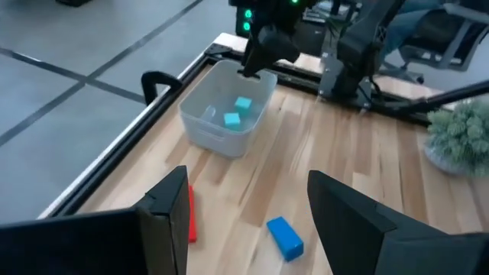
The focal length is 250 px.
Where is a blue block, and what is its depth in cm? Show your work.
Location: (285, 237)
Edges: (276, 218), (297, 257)
Apparent size = sqrt((297 - 276)^2 + (257 - 218)^2) = 44 px
True size: about 6.4 cm
Depth = focal length * true size / apparent size = 250 * 6.4 / 44 = 36.4 cm
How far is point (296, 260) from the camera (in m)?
0.363
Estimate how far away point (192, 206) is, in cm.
39.8
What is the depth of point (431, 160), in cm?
50.9
